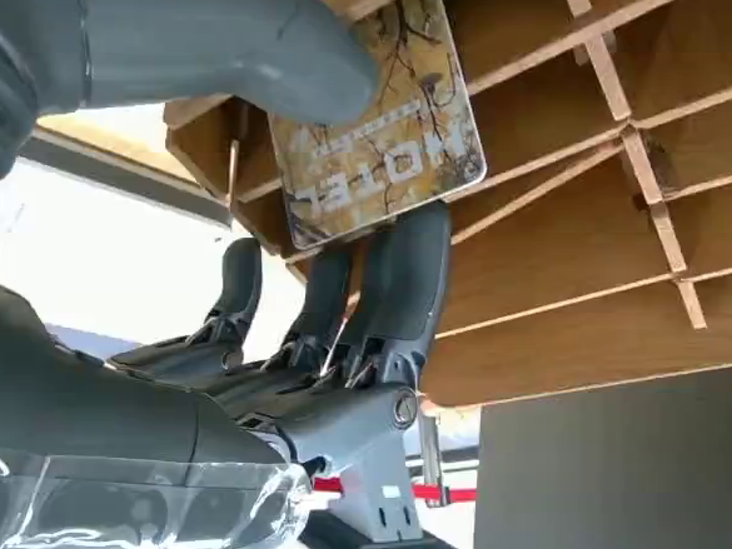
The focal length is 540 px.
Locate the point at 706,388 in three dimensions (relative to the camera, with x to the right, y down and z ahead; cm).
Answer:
(14.9, 5.0, 23.4)

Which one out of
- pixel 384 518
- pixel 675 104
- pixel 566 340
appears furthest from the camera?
pixel 384 518

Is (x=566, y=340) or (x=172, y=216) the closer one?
(x=566, y=340)

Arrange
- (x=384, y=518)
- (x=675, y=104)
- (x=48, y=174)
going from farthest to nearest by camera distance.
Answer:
(x=384, y=518) → (x=48, y=174) → (x=675, y=104)

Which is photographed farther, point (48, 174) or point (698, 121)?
point (48, 174)

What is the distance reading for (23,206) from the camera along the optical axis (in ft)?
0.87

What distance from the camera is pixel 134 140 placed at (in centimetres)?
25.8

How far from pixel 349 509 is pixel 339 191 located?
1.47 m

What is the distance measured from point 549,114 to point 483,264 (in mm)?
57

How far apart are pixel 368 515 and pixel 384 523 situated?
0.174 ft

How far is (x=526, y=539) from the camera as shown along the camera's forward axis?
238 millimetres

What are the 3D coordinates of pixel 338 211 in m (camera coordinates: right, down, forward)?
(-0.007, -0.015, 0.129)

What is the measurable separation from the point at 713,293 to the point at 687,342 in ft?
0.06

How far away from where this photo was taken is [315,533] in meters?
1.39

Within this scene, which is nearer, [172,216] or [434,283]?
[434,283]

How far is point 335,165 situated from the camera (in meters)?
0.13

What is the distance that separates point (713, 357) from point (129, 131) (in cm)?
24.9

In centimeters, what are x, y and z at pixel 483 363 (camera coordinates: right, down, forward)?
(4.2, 3.2, 19.3)

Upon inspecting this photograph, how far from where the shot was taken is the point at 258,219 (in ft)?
0.53

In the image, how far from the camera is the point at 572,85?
0.436 feet

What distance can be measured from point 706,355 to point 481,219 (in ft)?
0.25

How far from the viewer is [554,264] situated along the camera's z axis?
163 millimetres

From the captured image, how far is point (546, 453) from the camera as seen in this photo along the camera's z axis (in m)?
0.26
